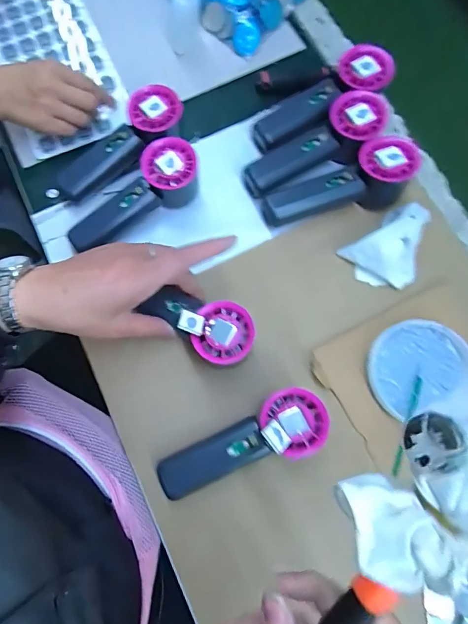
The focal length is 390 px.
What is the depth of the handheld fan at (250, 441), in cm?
34.6
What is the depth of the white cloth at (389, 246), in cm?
40.2
